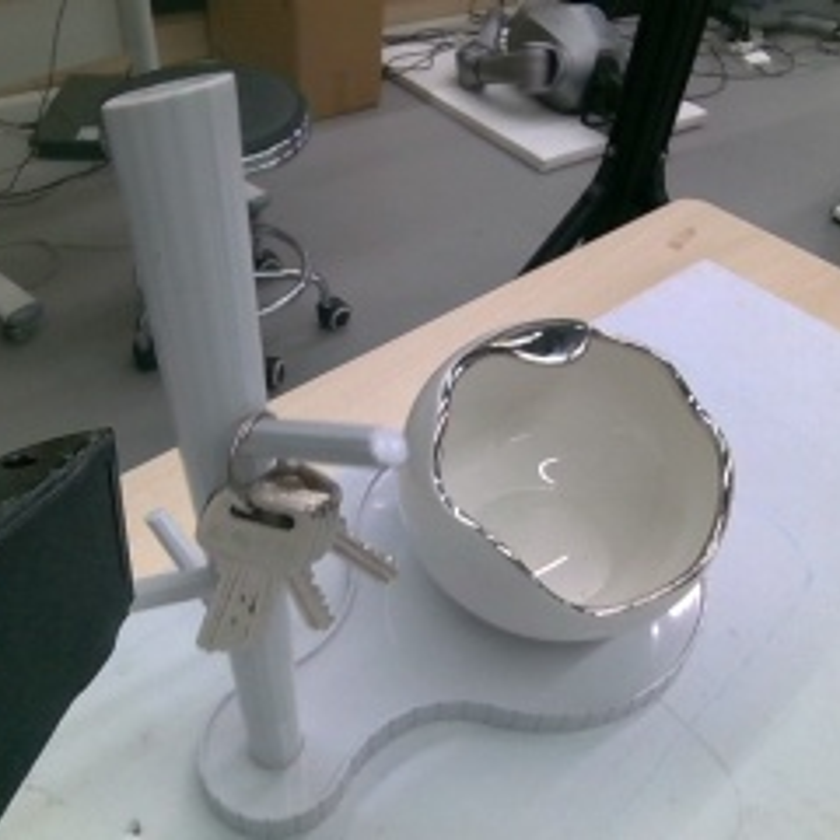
1. the bowl how wide
A. 133 mm
B. 254 mm
C. 486 mm
D. 930 mm
A
2. what is distance of the bowl to the camera
A. 203 mm
B. 115 mm
C. 356 mm
C
